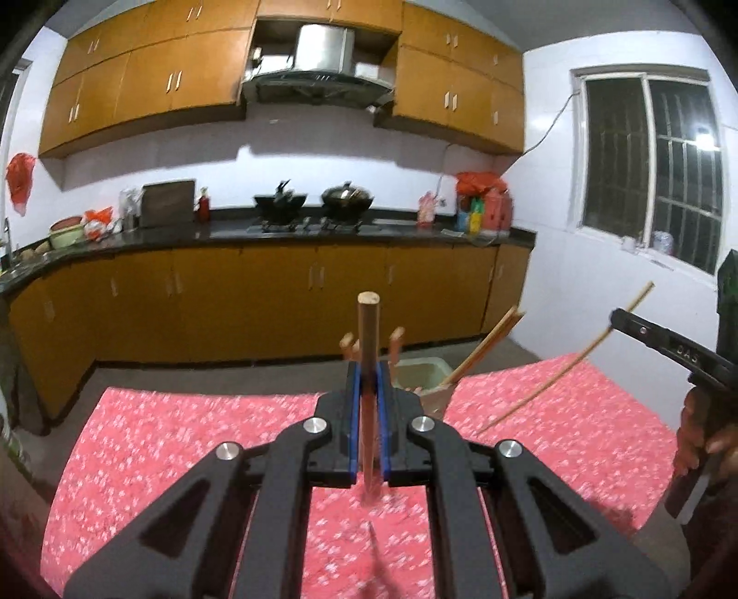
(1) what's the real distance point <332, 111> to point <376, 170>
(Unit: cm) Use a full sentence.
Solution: The distance separating point <332, 111> and point <376, 170> is roughly 54.8cm.
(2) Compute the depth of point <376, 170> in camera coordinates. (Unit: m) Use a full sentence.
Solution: The camera is separated from point <376, 170> by 1.886m.
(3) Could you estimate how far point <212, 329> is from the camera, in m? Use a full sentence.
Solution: Point <212, 329> lies at roughly 1.369m from the camera.
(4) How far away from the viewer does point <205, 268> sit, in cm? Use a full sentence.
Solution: Point <205, 268> has a depth from the camera of 124.2cm.
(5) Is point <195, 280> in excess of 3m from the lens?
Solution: No
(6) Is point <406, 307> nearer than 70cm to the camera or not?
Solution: No
